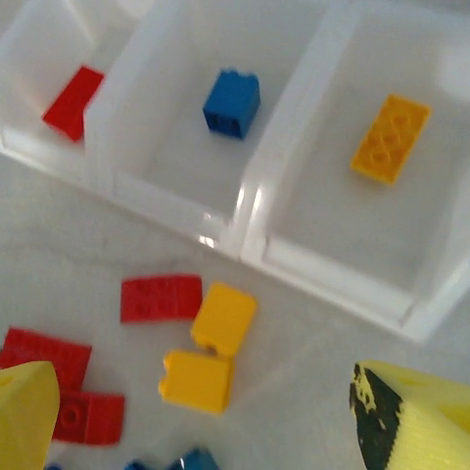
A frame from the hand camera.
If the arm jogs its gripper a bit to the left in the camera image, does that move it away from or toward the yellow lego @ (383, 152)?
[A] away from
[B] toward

[A] away from

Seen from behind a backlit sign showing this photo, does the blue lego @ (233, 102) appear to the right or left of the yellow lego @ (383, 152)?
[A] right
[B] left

[A] right

